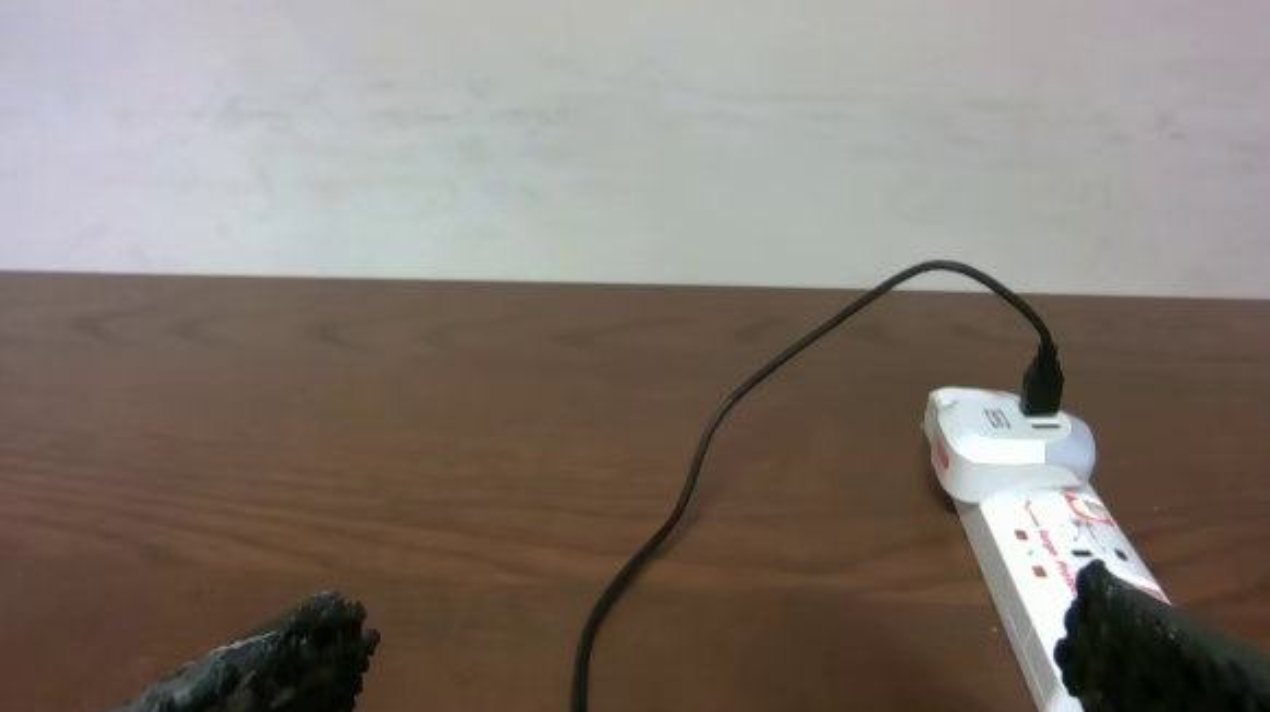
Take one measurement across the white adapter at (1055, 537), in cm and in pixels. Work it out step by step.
Actual size ~ 6.6 cm
Endpoints: (982, 570), (1109, 515)
Size in the image = sqrt((1109 - 982)**2 + (570 - 515)**2) = 138 px
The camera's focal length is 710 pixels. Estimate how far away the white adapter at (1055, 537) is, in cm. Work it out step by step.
Depth = focal length * actual size / size in the image = 710 * 6.6 / 138 = 34.0 cm
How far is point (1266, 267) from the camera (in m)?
0.589
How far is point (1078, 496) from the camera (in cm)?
33.2
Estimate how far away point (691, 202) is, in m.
0.583
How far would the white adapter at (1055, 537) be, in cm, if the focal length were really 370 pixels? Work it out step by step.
Depth = focal length * actual size / size in the image = 370 * 6.6 / 138 = 17.7 cm
